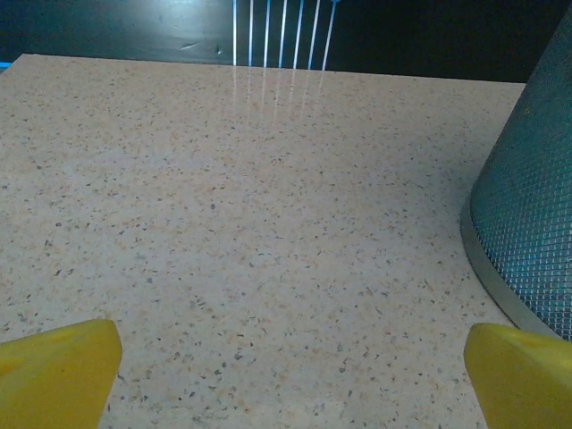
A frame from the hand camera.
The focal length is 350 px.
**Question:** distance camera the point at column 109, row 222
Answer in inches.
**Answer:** about 9.0 in

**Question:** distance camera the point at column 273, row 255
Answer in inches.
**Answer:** about 8.8 in

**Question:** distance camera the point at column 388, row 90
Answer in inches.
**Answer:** about 16.3 in

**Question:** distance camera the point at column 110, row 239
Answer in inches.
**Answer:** about 8.6 in

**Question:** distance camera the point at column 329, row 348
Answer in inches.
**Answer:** about 7.2 in

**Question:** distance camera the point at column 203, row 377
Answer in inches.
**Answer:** about 6.5 in

